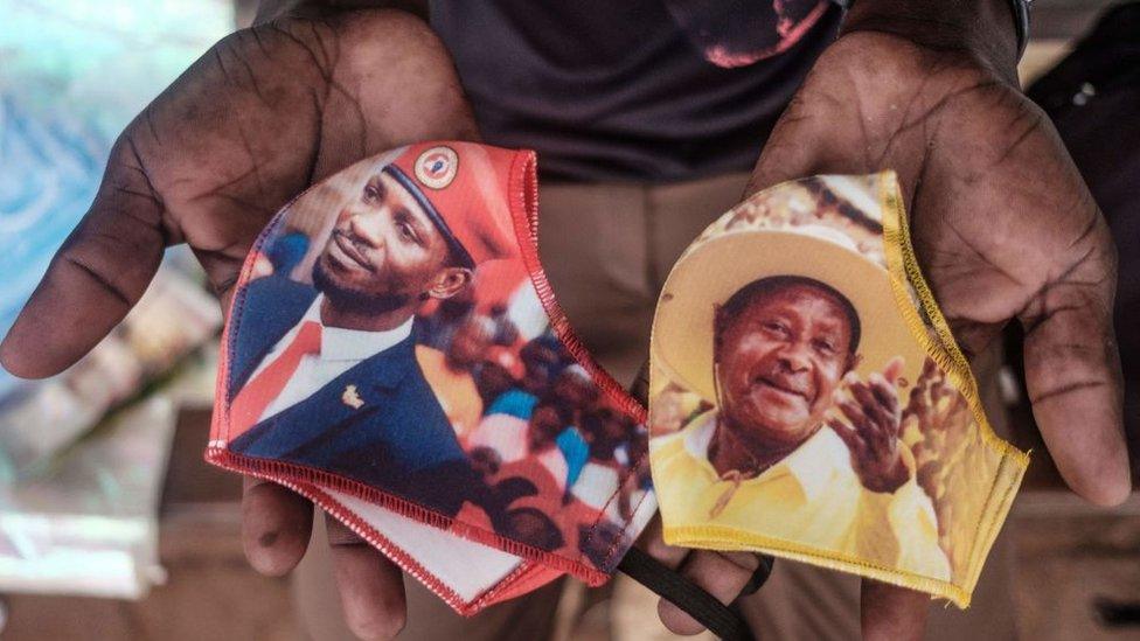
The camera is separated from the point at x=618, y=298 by 52.8cm.
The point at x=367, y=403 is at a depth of 47.7cm.
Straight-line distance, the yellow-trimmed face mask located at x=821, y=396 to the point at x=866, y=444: 2.0cm.
